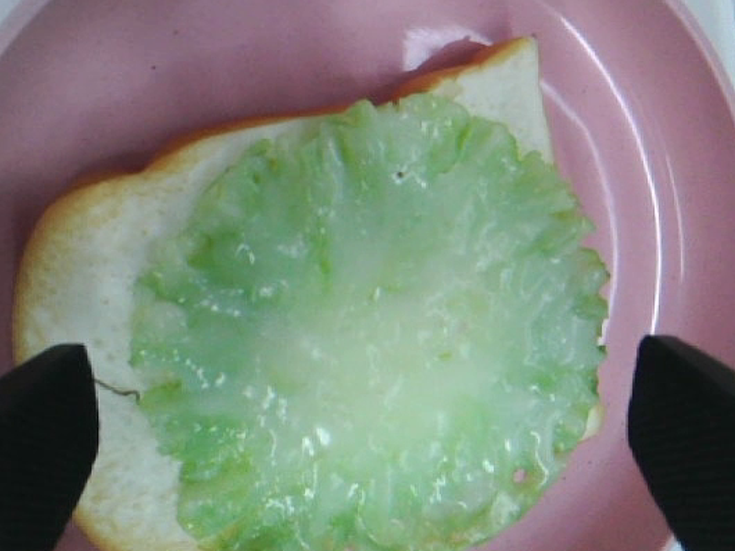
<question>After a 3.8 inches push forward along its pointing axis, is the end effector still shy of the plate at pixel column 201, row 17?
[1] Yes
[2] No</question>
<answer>[2] No</answer>
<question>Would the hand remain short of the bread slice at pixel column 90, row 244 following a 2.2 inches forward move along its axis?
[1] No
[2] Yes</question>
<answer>[1] No</answer>
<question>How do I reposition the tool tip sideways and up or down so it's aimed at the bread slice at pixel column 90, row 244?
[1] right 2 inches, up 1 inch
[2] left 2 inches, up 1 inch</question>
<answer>[2] left 2 inches, up 1 inch</answer>
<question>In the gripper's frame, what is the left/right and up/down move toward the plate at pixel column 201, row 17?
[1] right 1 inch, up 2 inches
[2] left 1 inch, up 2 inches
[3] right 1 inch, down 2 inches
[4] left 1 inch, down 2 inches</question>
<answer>[2] left 1 inch, up 2 inches</answer>
